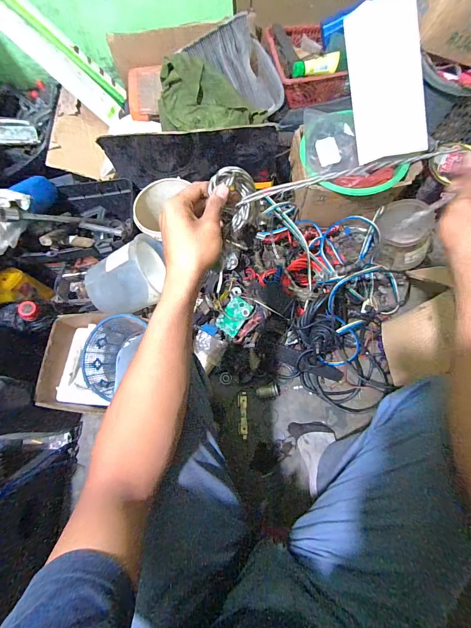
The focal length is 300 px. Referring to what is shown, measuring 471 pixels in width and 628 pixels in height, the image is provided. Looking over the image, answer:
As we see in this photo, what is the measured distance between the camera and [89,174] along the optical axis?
2.727 feet

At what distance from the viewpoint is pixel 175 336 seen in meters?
0.343

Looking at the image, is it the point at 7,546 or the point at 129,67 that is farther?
the point at 129,67

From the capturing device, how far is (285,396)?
79.8 centimetres

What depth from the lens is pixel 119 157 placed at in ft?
2.467

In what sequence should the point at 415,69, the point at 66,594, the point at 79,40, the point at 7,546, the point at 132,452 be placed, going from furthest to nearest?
the point at 79,40, the point at 415,69, the point at 7,546, the point at 132,452, the point at 66,594

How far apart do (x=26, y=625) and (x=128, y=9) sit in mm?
1176

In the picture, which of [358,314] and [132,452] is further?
[358,314]

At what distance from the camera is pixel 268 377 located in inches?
31.97

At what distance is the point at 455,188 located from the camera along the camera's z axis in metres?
0.346

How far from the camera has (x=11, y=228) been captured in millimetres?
691

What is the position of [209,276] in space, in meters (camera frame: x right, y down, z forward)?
(-0.070, -0.099, 0.800)

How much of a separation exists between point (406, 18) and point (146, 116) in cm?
64.6

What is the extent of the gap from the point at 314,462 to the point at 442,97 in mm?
923

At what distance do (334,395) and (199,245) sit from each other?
2.014 ft

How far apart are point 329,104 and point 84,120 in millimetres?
666

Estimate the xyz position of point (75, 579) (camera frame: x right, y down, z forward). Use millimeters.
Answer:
(-126, 209, 236)

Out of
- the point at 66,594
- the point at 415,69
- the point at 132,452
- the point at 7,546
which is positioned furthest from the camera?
the point at 415,69

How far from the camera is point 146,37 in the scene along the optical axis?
80.7 centimetres

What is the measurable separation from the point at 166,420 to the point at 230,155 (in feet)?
2.167

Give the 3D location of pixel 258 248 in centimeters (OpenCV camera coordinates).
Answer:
(6.8, -19.4, 90.6)

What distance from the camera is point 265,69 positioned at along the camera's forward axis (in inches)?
30.04
